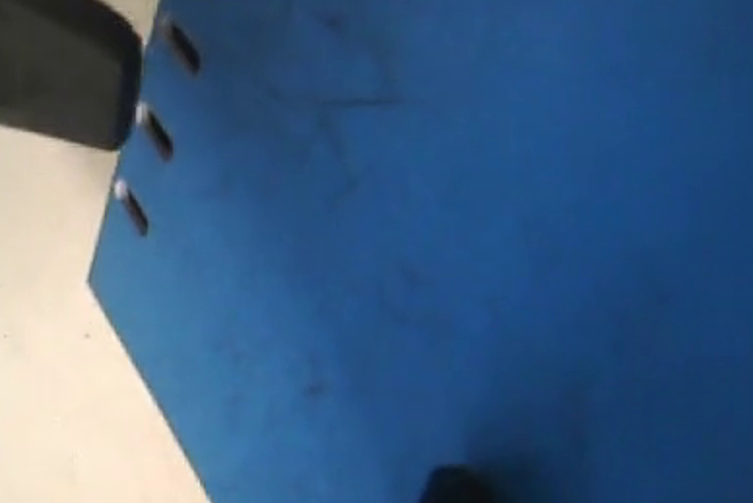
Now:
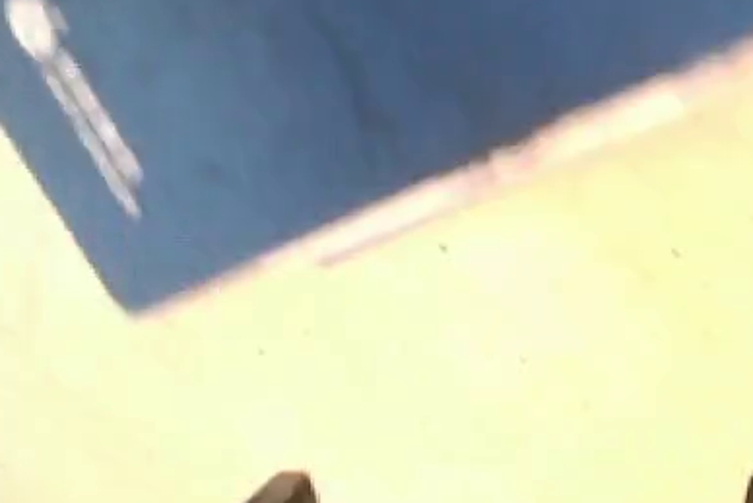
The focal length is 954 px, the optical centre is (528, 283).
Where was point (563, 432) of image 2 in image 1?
out of view
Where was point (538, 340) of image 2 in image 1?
out of view
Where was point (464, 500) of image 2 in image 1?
out of view
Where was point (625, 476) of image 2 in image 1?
out of view
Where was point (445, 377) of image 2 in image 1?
out of view
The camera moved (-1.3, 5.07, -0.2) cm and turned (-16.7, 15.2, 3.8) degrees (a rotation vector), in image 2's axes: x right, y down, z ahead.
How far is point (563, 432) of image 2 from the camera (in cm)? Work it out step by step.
Same point in image 1: out of view, so can't triangulate
Estimated depth ≈ 19.8 cm
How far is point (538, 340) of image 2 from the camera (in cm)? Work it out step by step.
Same point in image 1: out of view, so can't triangulate
Estimated depth ≈ 19.1 cm
